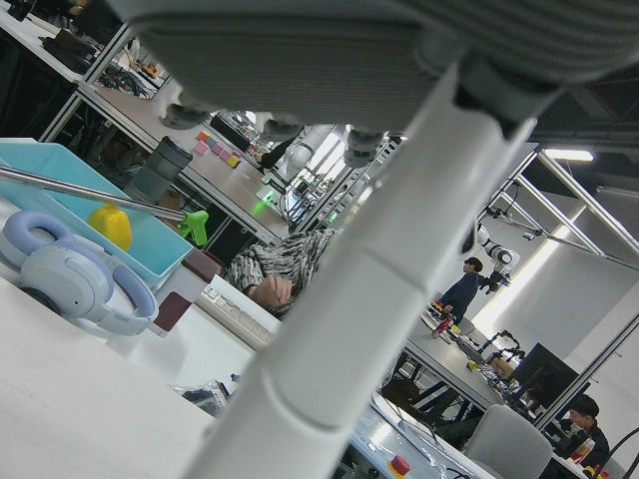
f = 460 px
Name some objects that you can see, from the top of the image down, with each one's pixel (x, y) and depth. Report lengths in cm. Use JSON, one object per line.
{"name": "yellow plastic object", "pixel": [111, 222], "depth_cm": 79.2}
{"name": "light blue plastic bin", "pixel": [156, 249], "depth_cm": 89.8}
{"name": "light blue headphones", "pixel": [53, 265], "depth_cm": 49.6}
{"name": "white keyboard", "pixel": [220, 307], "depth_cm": 99.7}
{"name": "clear plastic bag", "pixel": [212, 397], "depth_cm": 69.6}

